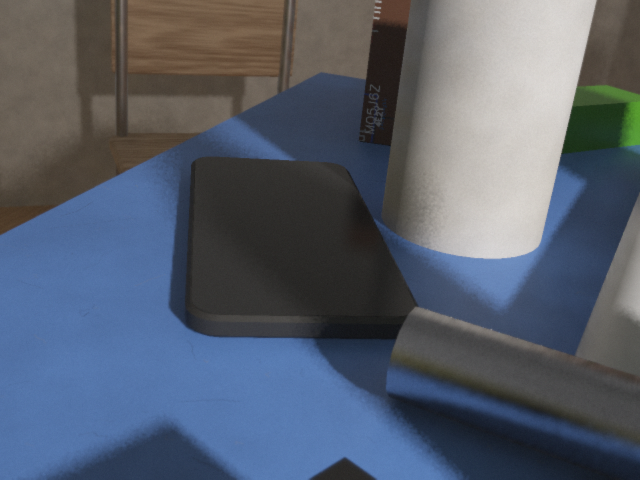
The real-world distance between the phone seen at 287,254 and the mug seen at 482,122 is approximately 90 millimetres.
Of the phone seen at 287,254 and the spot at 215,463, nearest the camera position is the spot at 215,463.
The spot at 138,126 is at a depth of 2526 millimetres.
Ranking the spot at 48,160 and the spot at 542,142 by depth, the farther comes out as the spot at 48,160.
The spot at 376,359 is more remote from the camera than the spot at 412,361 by 34 millimetres.
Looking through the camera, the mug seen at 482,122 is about 295 millimetres away.
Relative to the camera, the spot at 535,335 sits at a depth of 262 millimetres.
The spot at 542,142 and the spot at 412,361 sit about 137 millimetres from each other.
